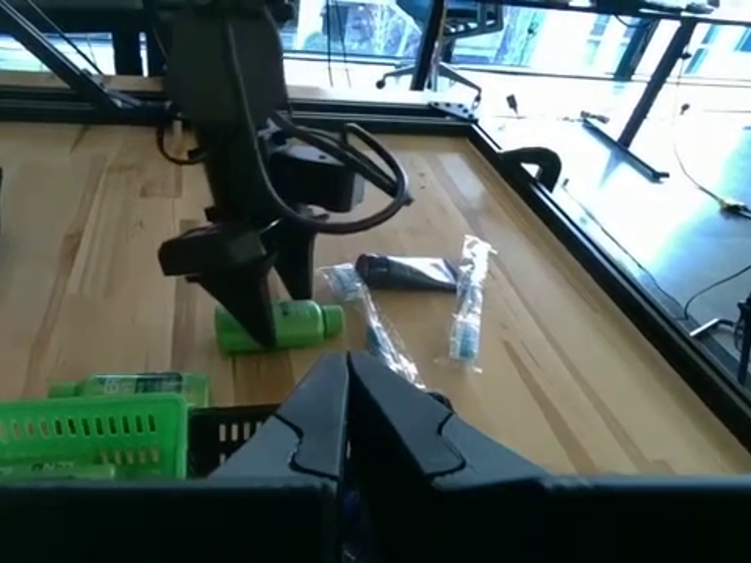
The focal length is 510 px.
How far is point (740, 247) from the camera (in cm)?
224.1
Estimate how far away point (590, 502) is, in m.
0.034
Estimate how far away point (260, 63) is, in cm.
26.6
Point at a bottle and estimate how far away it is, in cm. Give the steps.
Position in the image: (149, 382)
Opposite edges: (49, 390), (208, 390)
Size in the image = 208 - 49 = 159 px
Physical size ≈ 9.7 cm
Depth = focal length × physical size / size in the image = 510 × 9.7 / 159 = 31.1 cm
